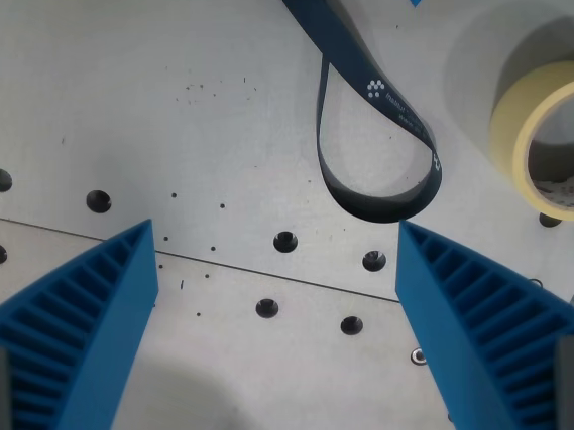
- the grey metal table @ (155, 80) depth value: 42 centimetres.
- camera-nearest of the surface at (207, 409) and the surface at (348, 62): The surface at (348, 62).
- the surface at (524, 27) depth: 41 centimetres.
